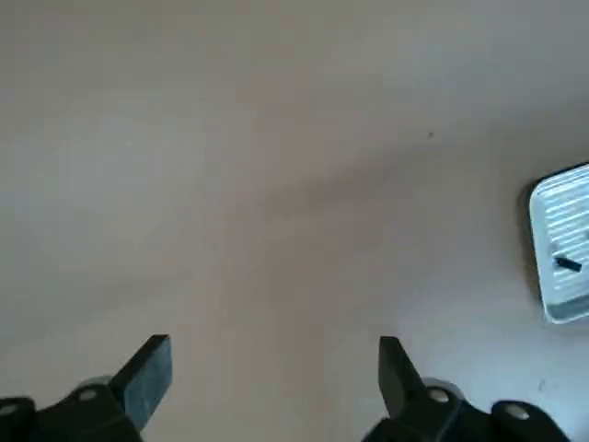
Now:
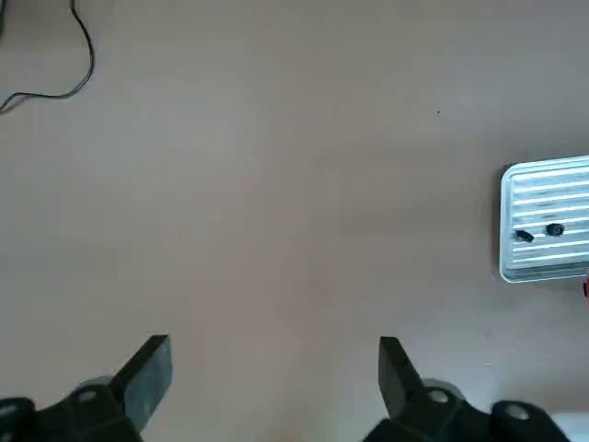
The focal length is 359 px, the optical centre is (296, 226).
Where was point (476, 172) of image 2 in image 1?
[494, 198]
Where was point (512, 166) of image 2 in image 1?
[540, 182]
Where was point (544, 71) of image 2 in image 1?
[562, 51]
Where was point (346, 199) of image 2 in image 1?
[335, 267]
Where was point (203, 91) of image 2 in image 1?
[111, 171]
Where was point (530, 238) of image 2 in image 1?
[575, 266]
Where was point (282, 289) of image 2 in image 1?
[277, 392]
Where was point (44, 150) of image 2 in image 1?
out of view
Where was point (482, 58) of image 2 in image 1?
[478, 50]
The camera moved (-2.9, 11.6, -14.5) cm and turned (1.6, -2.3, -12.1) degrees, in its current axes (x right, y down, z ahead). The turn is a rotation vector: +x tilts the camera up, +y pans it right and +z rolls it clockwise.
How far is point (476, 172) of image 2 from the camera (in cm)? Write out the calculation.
Match in image 1: (494, 198)
Lens distortion: small
With the camera's turn undone = (494, 198) rotated by (-1.6, 2.3, 12.1) degrees = (514, 252)
Disparity in y = 252 - 172 = 80 px
Pixels from centre = 252 - 226 = 26 px
Depth = (focal length * move down - pixels from centre * move ahead) / disparity = (359 * 11.6 - 26 * (-14.5)) / 80 = (4164.4 - (-377)) / 80 = 4541.4 / 80 = 56.8 cm
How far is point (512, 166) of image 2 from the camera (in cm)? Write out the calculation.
Match in image 1: (540, 182)
Lens distortion: small
With the camera's turn undone = (540, 182) rotated by (-1.6, 2.3, 12.1) degrees = (564, 246)
Disparity in y = 246 - 166 = 80 px
Pixels from centre = 246 - 226 = 20 px
Depth = (focal length * move down - pixels from centre * move ahead) / disparity = (359 * 11.6 - 20 * (-14.5)) / 80 = (4164.4 - (-290)) / 80 = 4454.4 / 80 = 55.7 cm
